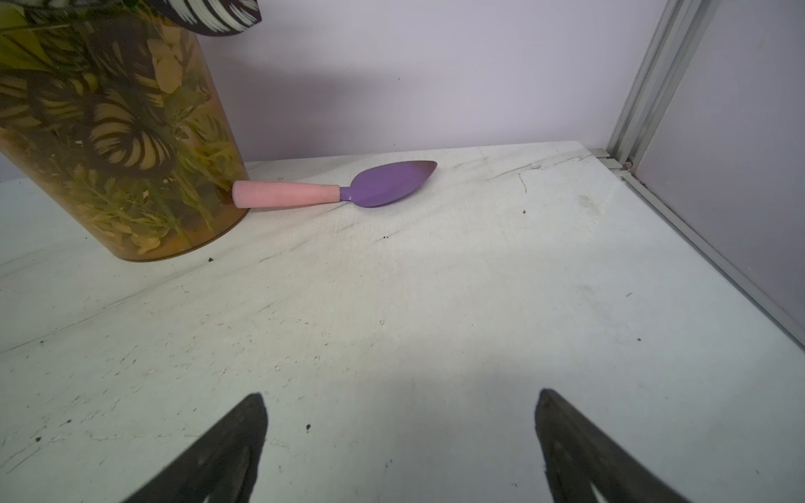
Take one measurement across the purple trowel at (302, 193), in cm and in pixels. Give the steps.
Real span ≈ 19.8 cm
Edges: (233, 202), (427, 179)
Span in pixels = √((427 - 233)² + (202 - 179)²) = 195 px
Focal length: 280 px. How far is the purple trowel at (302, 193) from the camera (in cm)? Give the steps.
Distance = focal length × real span / span in pixels = 280 × 19.8 / 195 = 28.4 cm
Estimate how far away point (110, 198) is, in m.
0.225
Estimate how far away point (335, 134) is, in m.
0.385
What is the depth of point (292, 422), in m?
0.161
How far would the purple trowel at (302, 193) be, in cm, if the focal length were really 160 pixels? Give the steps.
Distance = focal length × real span / span in pixels = 160 × 19.8 / 195 = 16.2 cm
